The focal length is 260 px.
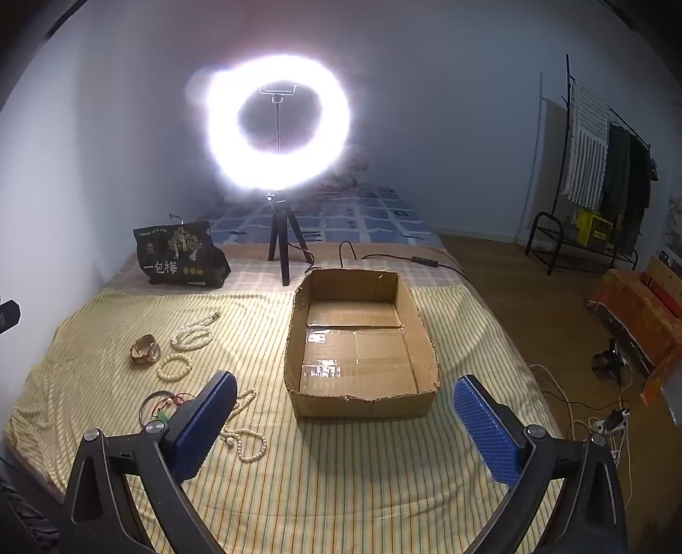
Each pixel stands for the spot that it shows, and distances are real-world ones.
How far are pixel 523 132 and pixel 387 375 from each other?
6.980ft

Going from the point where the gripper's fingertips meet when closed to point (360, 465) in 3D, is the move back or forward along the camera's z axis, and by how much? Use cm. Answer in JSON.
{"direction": "forward", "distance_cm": 11.0}

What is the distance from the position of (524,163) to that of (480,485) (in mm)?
2180

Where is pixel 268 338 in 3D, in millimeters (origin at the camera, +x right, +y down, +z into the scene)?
(-117, 67, 400)

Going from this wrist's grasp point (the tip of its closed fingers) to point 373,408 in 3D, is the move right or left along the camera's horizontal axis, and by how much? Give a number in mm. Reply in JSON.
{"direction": "right", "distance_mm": 31}

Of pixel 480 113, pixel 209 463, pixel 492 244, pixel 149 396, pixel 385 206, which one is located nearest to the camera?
pixel 209 463

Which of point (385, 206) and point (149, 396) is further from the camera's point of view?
point (385, 206)

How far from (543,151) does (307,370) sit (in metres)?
2.32

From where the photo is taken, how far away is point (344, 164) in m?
1.13

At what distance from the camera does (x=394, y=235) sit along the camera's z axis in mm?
847

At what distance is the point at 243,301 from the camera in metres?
0.48

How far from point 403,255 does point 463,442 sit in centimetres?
51.0

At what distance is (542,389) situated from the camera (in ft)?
2.25

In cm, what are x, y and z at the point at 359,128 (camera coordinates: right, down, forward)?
(11.1, -109.1, 146.3)

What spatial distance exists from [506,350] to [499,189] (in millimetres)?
1809

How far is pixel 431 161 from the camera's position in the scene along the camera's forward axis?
1.58 m

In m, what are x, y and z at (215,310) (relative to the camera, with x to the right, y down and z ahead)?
(-0.239, 0.027, 0.454)

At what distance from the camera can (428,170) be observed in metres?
1.61

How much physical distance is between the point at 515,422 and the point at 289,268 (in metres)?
0.58

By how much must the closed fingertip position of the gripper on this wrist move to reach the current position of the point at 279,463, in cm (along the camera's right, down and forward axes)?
(-6.9, 14.4, 10.8)

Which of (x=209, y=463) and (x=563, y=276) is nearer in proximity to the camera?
(x=209, y=463)

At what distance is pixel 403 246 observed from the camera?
2.442 ft

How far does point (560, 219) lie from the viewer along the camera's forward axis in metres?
1.60

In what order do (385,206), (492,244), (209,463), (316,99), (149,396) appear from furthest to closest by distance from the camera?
(492,244) → (385,206) → (316,99) → (149,396) → (209,463)

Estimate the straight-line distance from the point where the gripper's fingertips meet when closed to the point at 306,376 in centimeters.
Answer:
22.4

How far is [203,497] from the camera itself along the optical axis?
0.19 m

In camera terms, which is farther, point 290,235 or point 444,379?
point 290,235
